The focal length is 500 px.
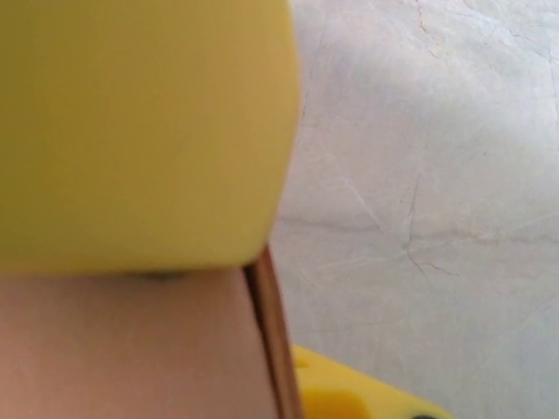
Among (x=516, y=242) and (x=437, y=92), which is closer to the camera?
(x=516, y=242)

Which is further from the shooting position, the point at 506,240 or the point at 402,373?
the point at 506,240

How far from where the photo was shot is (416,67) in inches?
7.41

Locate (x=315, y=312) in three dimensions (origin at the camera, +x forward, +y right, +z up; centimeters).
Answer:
(13.8, 1.0, -2.8)

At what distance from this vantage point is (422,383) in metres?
0.131

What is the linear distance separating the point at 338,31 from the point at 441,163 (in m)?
0.069

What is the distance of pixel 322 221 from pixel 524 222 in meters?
0.061

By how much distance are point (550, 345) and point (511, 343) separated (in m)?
0.010

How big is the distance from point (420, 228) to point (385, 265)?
1.7 cm

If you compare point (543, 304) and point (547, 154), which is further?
point (547, 154)

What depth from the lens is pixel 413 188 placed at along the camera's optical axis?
161 mm

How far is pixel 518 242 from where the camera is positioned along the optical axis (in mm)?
154

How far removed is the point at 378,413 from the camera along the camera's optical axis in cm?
6.6

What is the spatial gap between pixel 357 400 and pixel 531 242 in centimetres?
10.7

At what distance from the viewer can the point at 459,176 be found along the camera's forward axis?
0.164 meters

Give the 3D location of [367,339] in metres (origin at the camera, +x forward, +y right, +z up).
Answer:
(0.136, 0.023, -0.034)

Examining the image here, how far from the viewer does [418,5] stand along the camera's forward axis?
20.7cm

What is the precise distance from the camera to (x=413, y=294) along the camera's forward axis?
14.3 centimetres

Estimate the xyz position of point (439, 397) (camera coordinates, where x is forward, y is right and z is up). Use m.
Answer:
(0.130, 0.039, -0.046)

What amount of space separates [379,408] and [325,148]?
0.109 m

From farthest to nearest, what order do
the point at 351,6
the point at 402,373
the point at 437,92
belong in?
the point at 351,6 → the point at 437,92 → the point at 402,373

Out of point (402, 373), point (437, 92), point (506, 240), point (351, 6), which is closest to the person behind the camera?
point (402, 373)

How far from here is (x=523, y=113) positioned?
7.08 inches
